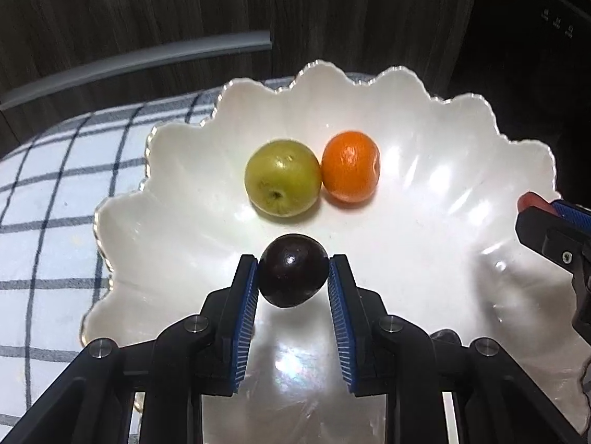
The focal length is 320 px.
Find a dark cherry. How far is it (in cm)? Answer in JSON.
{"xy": [291, 271], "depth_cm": 10.8}
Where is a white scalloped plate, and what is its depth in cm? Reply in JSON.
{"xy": [433, 241], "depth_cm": 20.1}
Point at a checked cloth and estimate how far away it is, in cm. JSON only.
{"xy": [28, 205], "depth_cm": 21.0}
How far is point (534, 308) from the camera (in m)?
0.144
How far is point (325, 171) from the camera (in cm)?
20.1
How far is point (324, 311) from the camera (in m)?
0.172
